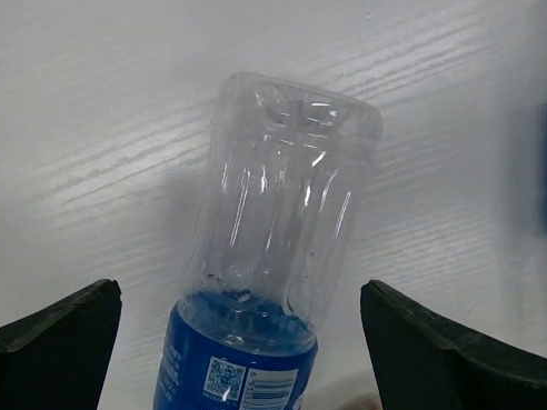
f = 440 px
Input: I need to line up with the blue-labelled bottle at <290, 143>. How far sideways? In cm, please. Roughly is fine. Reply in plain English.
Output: The off-center distance of the blue-labelled bottle at <290, 143> from the gripper centerline is 2 cm to the right.
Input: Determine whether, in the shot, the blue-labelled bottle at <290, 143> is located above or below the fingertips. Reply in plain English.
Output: The blue-labelled bottle at <290, 143> appears above the fingertips in the shot.
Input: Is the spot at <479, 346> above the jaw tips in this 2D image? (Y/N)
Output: N.
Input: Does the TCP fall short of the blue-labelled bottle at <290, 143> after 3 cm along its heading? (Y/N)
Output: Y.
